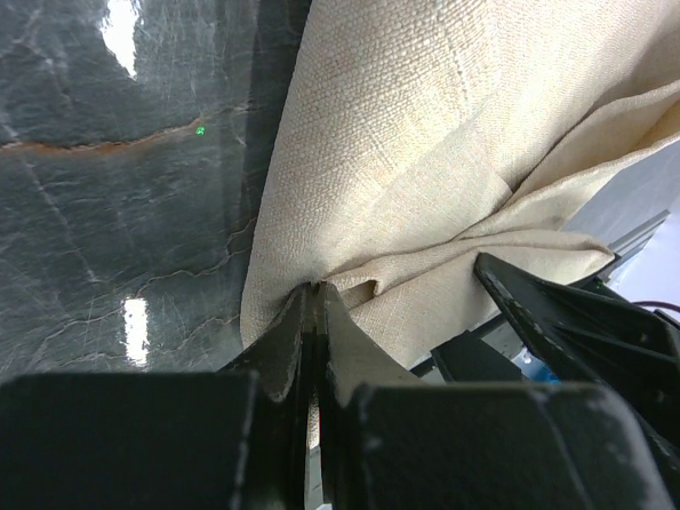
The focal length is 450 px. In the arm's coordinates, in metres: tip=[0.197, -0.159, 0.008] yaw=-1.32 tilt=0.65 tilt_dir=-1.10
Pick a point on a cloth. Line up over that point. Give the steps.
Cloth: at (332, 218)
Where the gripper would land: (305, 282)
Offset right in the picture ≈ 0.002 m
Offset up in the picture ≈ 0.036 m
Picture right, in the arm's axes = (cos(yaw), sin(yaw)) = (cos(-1.32), sin(-1.32)) = (0.248, -0.969)
Picture up, in the arm's axes = (-sin(yaw), cos(yaw)) = (0.969, 0.248)
Move = offset right · picture right + offset up · picture up = 0.002 · (0.248, -0.969) + 0.036 · (0.969, 0.248) = (0.035, 0.007) m
Target = tip + move = (0.197, -0.159) + (0.035, 0.007) = (0.232, -0.152) m
Distance to move = √(0.035² + 0.007²) = 0.036 m
Lined up to begin with (within 0.02 m)? 0.036 ≥ 0.02, so no
